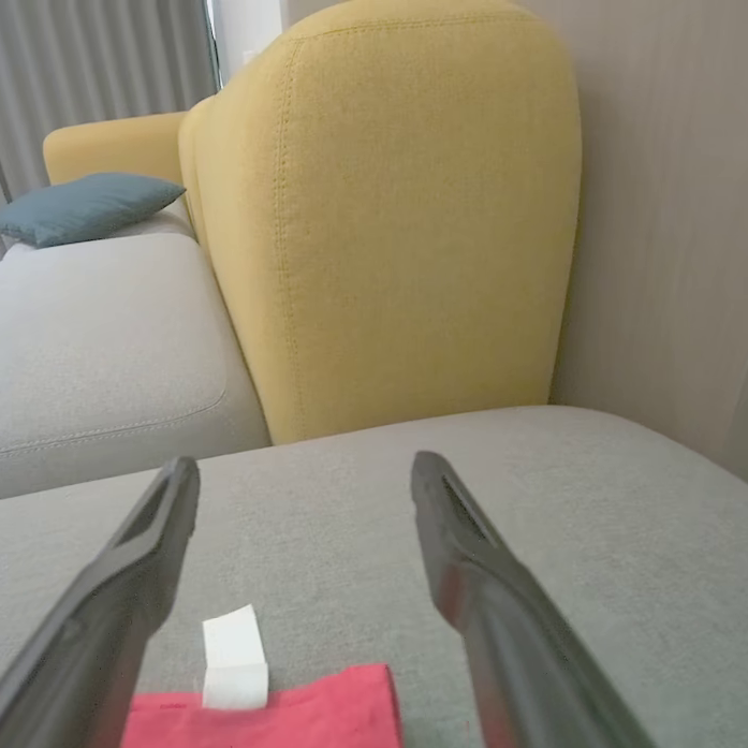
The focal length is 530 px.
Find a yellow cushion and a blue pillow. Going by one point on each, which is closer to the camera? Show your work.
Yellow cushion: pixel (380, 148), depth ≈ 41.5 cm
Blue pillow: pixel (66, 213), depth ≈ 146.4 cm
Depths: 41.5 < 146.4
Answer: yellow cushion
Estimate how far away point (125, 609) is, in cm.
7.6
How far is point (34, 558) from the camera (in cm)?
31.4
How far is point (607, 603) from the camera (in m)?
0.25
